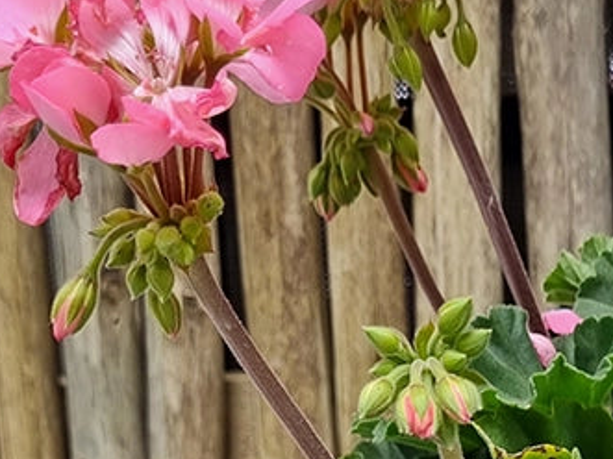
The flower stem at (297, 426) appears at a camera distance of 669 mm.
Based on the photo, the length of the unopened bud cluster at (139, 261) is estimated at 55 mm.
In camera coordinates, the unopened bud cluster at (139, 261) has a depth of 619 mm.
